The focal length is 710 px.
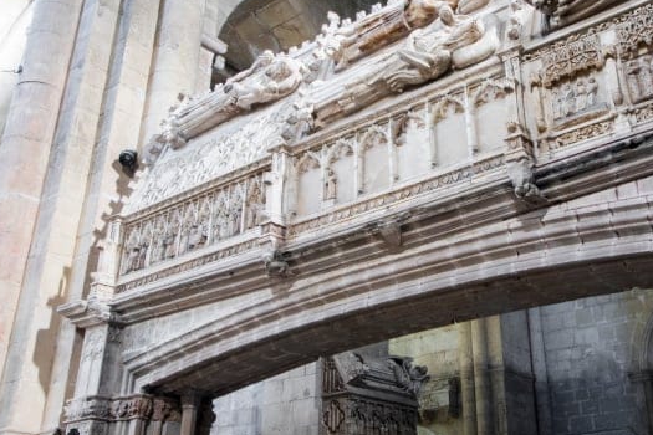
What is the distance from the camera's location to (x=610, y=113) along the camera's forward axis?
5.03 metres

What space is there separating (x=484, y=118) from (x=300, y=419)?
14.5 ft

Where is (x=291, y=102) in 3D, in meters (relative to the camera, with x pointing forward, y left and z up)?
(8.34, 0.36, 1.34)

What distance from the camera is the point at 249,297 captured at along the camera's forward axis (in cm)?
717

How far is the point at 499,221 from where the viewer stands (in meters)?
5.41

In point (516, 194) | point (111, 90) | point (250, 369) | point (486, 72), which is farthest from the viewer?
point (111, 90)

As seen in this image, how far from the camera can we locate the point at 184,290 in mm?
7627

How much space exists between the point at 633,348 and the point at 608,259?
26.7 feet

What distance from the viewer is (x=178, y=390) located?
7.91m

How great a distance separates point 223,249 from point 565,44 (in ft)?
13.0

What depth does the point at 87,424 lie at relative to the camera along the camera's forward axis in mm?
7759

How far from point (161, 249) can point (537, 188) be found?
15.6 ft

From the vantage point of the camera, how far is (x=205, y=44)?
11.9 meters

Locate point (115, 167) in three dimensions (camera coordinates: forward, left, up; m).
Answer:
(9.88, 2.68, 0.68)

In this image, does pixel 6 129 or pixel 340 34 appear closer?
pixel 340 34

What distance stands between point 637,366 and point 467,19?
301 inches

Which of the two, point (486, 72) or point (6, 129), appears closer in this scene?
point (486, 72)

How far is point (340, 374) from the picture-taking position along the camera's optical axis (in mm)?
8434

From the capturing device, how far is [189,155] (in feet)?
30.9

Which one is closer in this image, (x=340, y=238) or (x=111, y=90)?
(x=340, y=238)

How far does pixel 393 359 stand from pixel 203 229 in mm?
3053

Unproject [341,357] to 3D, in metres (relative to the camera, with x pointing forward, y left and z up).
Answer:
(8.52, -0.22, -1.63)

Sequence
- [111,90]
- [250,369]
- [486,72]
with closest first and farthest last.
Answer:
1. [486,72]
2. [250,369]
3. [111,90]
